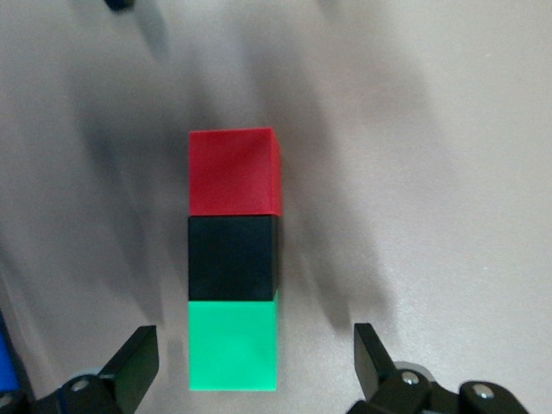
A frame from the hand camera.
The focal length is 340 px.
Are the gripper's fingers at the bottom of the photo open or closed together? The gripper's fingers are open, with a wide gap between them.
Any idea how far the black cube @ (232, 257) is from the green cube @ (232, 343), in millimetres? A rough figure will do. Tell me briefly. Straight line: 33 millimeters.
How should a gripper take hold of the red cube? Grip it gently by two opposite sides.
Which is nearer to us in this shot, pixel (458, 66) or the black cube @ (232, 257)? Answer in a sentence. The black cube @ (232, 257) is the nearer one.
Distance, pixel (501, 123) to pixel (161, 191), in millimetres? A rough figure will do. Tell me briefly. Close to 171 millimeters.
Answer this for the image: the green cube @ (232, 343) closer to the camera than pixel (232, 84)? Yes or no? Yes
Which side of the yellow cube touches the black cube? There is no yellow cube; the cubes touching the black one are red and green.
